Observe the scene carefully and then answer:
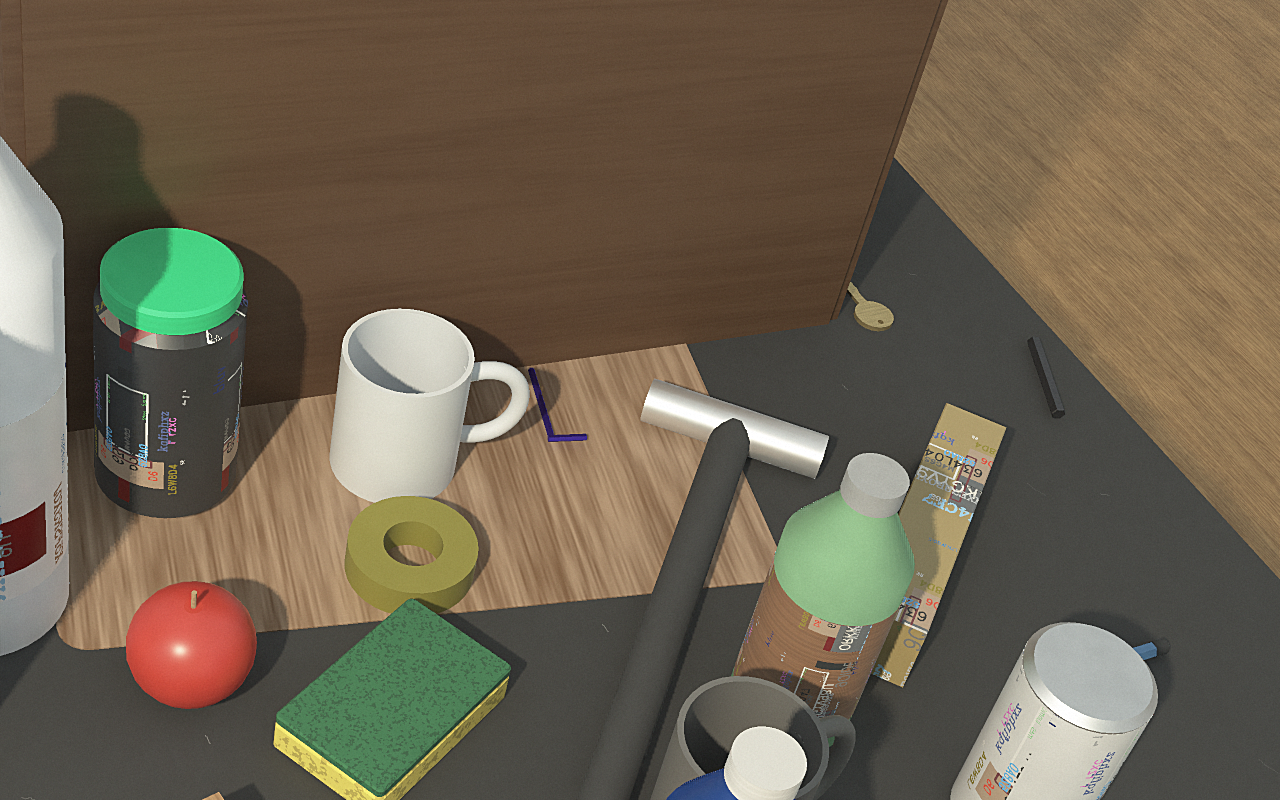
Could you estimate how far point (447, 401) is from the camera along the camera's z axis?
994 mm

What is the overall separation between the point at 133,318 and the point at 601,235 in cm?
29.6

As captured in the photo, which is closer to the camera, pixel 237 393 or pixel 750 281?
pixel 237 393

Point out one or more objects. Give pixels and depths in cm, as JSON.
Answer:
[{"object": "mug", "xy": [742, 711], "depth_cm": 87.1}, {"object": "key", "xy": [870, 312], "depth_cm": 124.2}]

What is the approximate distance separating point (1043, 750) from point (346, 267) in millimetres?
450

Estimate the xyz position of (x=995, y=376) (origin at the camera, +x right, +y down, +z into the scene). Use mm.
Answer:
(233, -15, 1224)

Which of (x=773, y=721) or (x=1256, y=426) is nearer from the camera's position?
(x=773, y=721)

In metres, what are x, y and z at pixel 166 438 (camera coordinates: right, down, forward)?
(-0.241, 0.020, 0.948)

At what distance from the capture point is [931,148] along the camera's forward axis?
2.648m

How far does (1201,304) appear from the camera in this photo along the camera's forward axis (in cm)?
249.6

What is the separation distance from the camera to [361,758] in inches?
34.62

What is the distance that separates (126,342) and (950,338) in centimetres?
56.7

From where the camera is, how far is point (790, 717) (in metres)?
0.861

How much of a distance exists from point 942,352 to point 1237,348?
134.1 centimetres

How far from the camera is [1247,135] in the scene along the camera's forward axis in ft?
9.341

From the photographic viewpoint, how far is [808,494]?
110.7cm

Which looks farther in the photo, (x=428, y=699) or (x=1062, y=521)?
(x=1062, y=521)

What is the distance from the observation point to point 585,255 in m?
1.094
